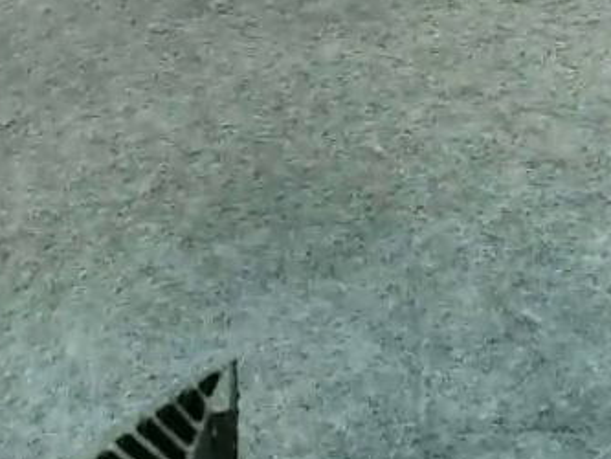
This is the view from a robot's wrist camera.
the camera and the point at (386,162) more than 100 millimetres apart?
Yep.
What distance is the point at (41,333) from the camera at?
Roughly 256 millimetres.
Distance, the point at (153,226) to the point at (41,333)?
Roughly 53 millimetres.
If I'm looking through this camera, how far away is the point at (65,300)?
Roughly 264 millimetres.
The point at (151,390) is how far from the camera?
Roughly 237 millimetres.
